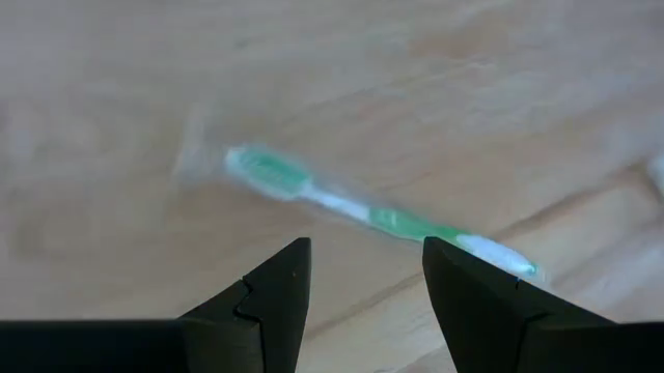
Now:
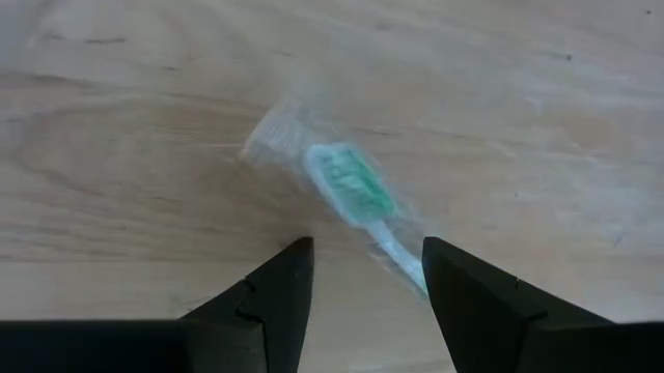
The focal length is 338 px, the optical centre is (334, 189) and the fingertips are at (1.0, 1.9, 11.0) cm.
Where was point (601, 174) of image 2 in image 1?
[486, 74]
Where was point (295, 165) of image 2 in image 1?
[221, 173]
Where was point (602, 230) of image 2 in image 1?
[512, 118]
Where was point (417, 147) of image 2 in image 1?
[317, 119]
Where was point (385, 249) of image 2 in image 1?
[326, 206]
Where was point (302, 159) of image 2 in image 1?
[224, 166]
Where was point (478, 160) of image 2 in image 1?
[375, 107]
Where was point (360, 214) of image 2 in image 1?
[289, 188]
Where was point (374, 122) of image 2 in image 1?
[274, 115]
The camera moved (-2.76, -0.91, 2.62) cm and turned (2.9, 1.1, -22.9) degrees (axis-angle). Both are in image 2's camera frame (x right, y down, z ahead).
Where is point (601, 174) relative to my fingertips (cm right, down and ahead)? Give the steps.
Same point in image 1: (486, 74)
Lens distortion: small
Corrected for the turn = (486, 74) rotated by (-2.9, -1.1, 22.9) degrees = (505, 158)
Parallax in x = 505 - 601 = -96 px
Pixels from centre = 505 - 334 = 171 px
Depth = (focal length × move right - pixels from centre × move ahead) / parallax = (338 × (-2.76) - 171 × 2.62) / (-96) = (-932.88 - 448.02) / (-96) = -1380.9 / (-96) = 14.4 cm
Right of the camera = (x - centre x) × depth / focal length = (601 - 334) × 14.4 / 338 = 11.4 cm
Down from the camera = (y - centre y) × depth / focal length = (174 - 189) × 14.4 / 338 = -0.6 cm
From the fingertips = (right, down, depth) - fingertips = (11.4, -0.6, 14.4) - (1.0, 1.9, 11.0) = (10.4, -2.5, 3.4) cm
If I closed now, would that point be between the fingertips? no
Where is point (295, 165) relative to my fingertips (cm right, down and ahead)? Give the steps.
Same point in image 1: (221, 173)
Lens distortion: small
Corrected for the turn = (221, 173) rotated by (-2.9, -1.1, 22.9) degrees = (226, 146)
Parallax in x = 226 - 295 = -69 px
Pixels from centre = 226 - 334 = -108 px
Depth = (focal length × move right - pixels from centre × move ahead) / parallax = (338 × (-2.76) - (-108) × 2.62) / (-69) = (-932.88 - (-282.96)) / (-69) = -649.92 / (-69) = 9.4 cm
Right of the camera = (x - centre x) × depth / focal length = (295 - 334) × 9.4 / 338 = -1.1 cm
Down from the camera = (y - centre y) × depth / focal length = (165 - 189) × 9.4 / 338 = -0.7 cm
From the fingertips = (right, down, depth) - fingertips = (-1.1, -0.7, 9.4) - (1.0, 1.9, 11.0) = (-2.1, -2.6, -1.6) cm
If I closed now, would that point be between the fingertips? no
